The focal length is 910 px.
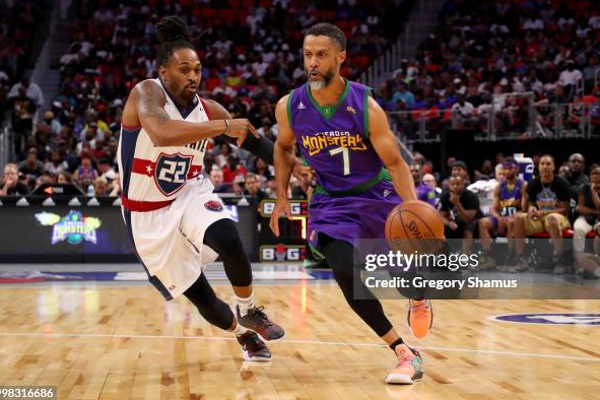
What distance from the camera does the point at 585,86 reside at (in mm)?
17656

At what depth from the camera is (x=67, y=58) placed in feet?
75.9

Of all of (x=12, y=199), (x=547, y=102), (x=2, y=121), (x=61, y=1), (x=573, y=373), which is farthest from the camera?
(x=61, y=1)

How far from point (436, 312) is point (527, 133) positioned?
8.42m

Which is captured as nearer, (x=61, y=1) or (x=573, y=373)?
(x=573, y=373)

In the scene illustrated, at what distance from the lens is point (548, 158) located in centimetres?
1217

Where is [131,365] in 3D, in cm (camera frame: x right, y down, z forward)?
(-108, 107, 586)

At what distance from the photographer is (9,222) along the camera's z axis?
1396cm

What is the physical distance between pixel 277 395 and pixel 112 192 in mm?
10388

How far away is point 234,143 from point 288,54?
17.5 m

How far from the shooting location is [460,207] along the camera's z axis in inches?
493

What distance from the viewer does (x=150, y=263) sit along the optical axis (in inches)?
224

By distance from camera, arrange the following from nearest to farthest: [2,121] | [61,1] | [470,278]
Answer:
1. [470,278]
2. [2,121]
3. [61,1]

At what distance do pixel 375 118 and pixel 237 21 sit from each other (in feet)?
65.5

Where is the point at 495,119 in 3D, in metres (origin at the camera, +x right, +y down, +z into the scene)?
(3.56, -1.47, 16.62)

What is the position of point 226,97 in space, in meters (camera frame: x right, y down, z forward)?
(-1.68, -2.35, 21.03)

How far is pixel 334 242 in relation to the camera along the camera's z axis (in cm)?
538

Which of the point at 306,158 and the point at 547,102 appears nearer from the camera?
the point at 306,158

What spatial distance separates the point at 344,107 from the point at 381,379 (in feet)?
5.30

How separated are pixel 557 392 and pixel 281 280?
7501mm

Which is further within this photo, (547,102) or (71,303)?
(547,102)

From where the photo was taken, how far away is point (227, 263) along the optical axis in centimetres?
571

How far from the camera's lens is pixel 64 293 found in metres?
10.5
